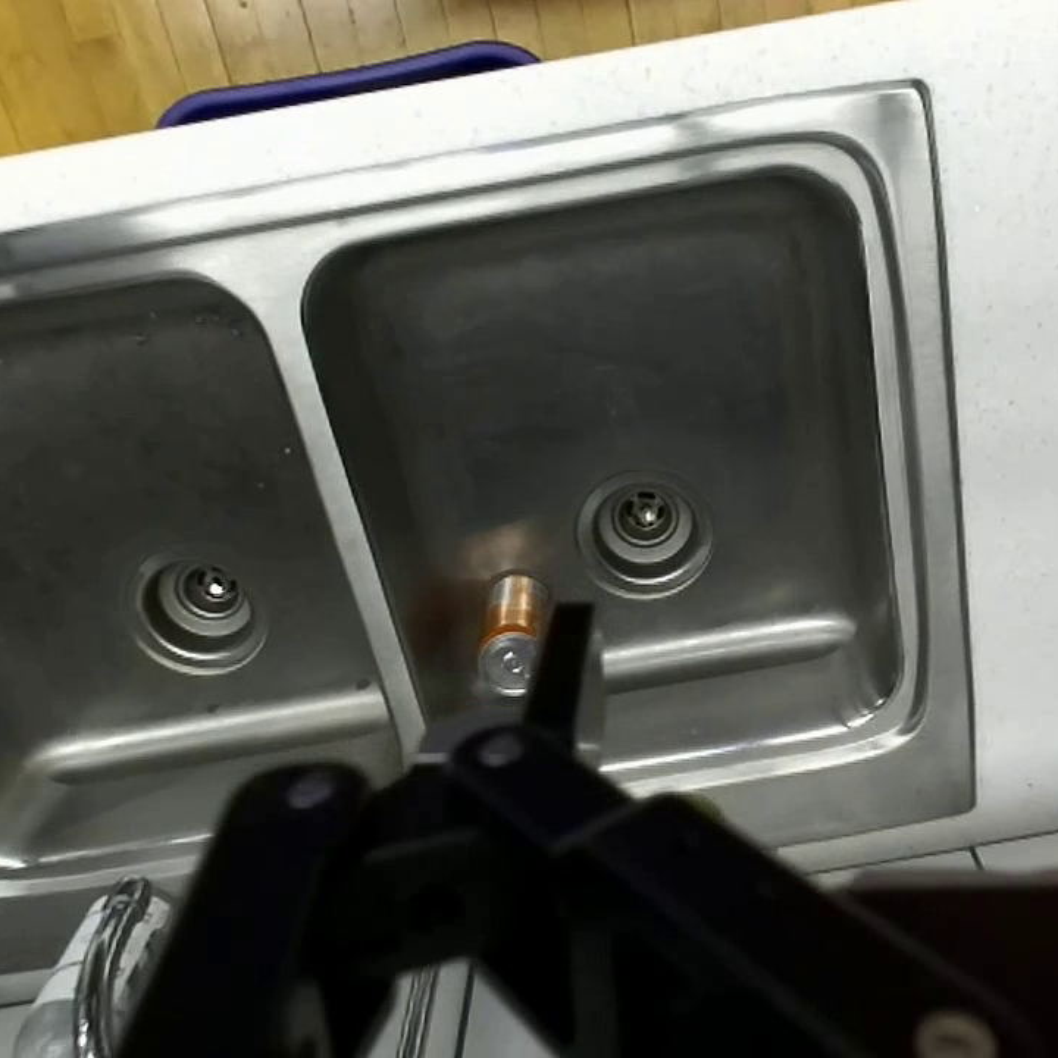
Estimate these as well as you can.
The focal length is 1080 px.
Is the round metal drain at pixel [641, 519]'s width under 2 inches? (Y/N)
N.
